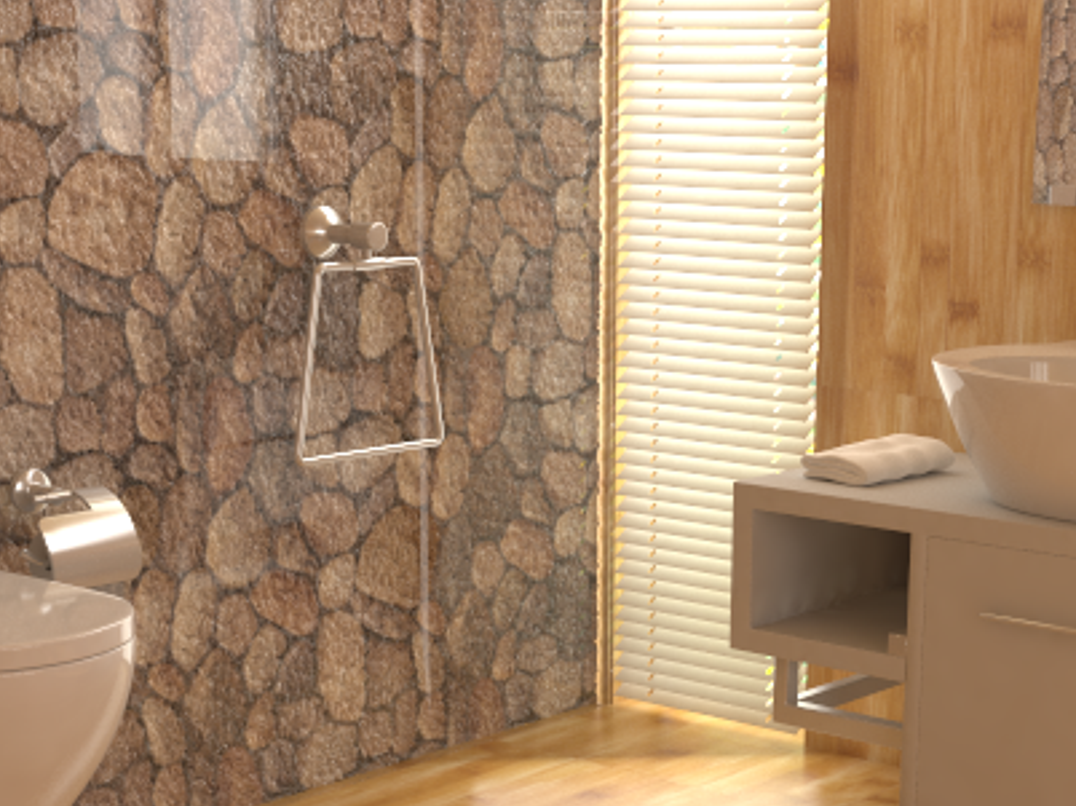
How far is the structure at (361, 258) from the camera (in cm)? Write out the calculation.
Endpoints: (322, 202), (312, 465)
Actual span ~ 41.7 cm
Span in pixels = sqrt((322 - 312)**2 + (465 - 202)**2) = 263 px
Focal length ~ 2370 px
Depth = focal length * actual span / span in pixels = 2370 * 41.7 / 263 = 375.8 cm
